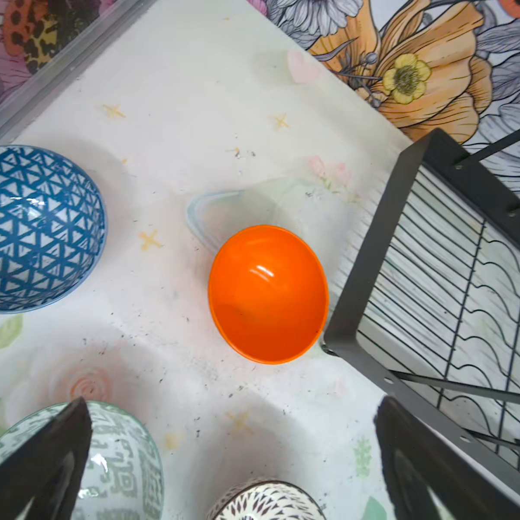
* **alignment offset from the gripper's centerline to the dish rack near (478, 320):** 31.1 centimetres to the right and 15.1 centimetres down
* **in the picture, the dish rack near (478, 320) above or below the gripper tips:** Above
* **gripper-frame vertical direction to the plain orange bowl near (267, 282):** Down
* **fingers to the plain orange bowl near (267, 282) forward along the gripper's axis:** 19.2 centimetres
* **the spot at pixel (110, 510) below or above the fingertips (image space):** Below
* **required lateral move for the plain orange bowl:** Right
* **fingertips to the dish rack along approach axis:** 22.8 centimetres
